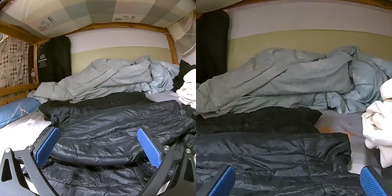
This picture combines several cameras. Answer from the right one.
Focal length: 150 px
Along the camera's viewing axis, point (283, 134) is 0.298m out.
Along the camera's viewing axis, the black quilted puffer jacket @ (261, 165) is 0.225m out.
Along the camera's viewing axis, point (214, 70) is 1.094m out.
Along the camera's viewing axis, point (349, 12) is 1.017m out.
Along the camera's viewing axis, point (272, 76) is 0.740m out.
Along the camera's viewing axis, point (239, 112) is 0.790m out.
